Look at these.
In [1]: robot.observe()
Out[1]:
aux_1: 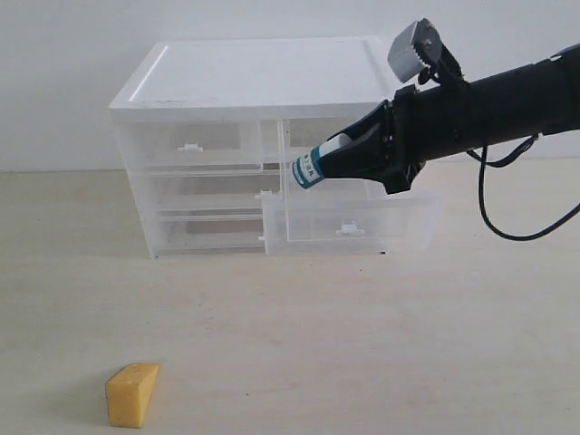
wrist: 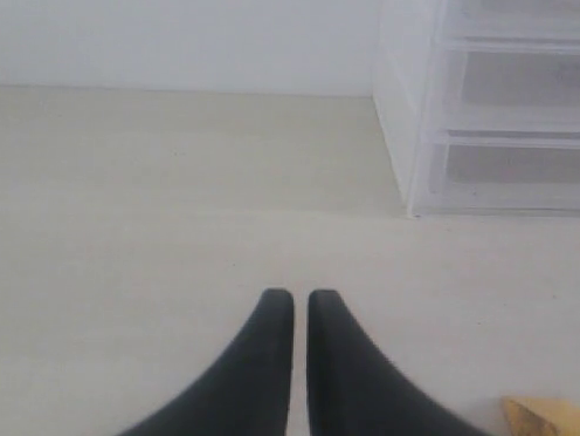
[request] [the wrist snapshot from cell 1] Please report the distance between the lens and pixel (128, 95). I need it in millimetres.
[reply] The camera is 662 millimetres from pixel (128, 95).
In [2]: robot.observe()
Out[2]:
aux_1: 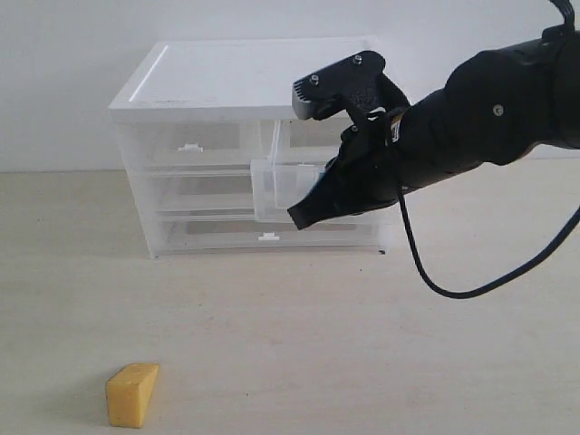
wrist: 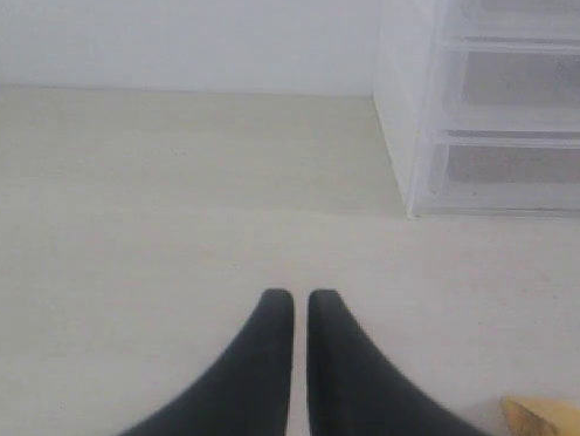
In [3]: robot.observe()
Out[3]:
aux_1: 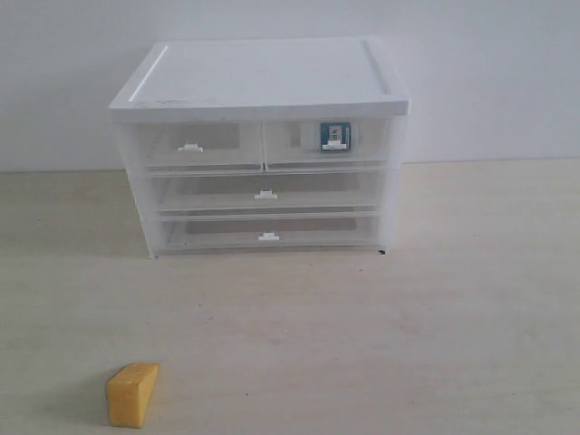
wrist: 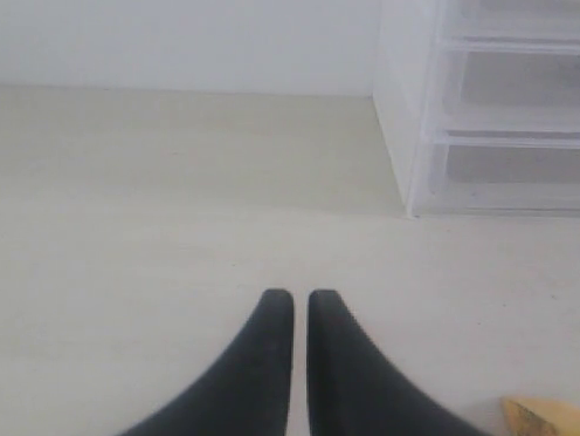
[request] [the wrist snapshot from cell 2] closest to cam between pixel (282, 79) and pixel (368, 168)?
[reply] Pixel (368, 168) is closest.
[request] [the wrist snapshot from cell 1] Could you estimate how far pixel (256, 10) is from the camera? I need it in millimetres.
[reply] Pixel (256, 10) sits about 614 millimetres away.
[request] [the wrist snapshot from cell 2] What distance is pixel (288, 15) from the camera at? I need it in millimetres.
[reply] 616 millimetres.
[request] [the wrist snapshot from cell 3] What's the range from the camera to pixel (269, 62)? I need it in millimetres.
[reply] Close to 647 millimetres.
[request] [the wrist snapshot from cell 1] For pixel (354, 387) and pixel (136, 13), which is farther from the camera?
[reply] It's pixel (136, 13).
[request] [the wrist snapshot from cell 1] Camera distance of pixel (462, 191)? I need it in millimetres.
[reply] Pixel (462, 191) sits about 468 millimetres away.
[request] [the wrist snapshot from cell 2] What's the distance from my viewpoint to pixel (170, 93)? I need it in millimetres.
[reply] Roughly 671 millimetres from the viewpoint.
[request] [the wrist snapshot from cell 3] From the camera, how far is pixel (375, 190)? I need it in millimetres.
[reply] That's 508 millimetres.
